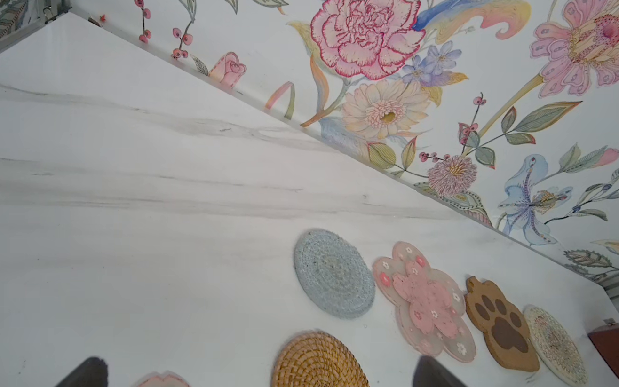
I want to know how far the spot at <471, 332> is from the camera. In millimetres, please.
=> 461 mm
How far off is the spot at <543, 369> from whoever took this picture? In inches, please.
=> 19 in
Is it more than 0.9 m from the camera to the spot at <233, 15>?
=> Nope
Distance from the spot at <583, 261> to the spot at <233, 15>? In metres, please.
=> 0.87 m
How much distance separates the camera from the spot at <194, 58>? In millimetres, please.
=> 507 mm
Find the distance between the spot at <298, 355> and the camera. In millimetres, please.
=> 301 mm
